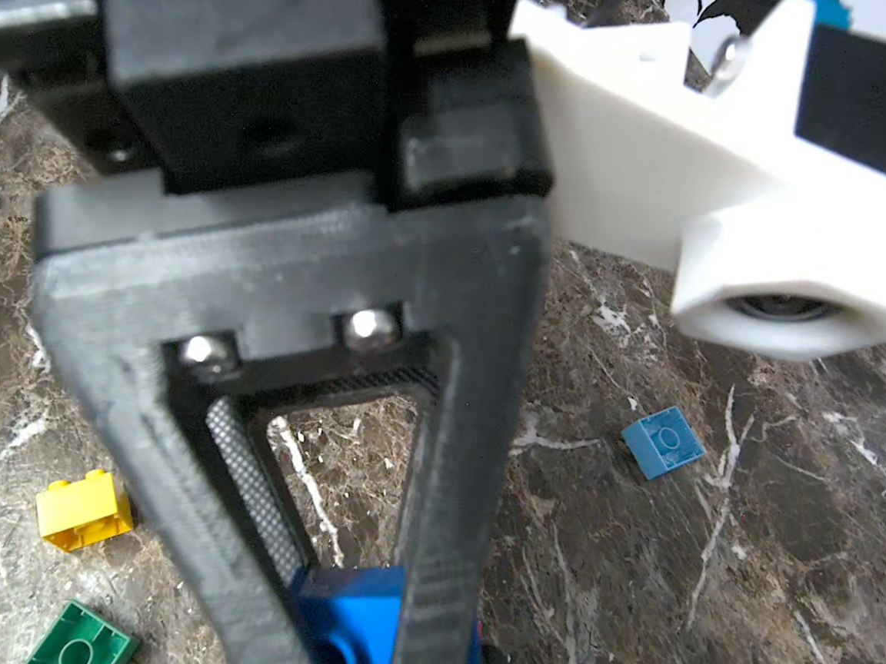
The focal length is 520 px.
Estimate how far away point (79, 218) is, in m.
0.060
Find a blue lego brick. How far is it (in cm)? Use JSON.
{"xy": [663, 441], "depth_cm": 31.5}
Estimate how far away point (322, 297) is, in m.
0.062
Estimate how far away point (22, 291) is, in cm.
31.2
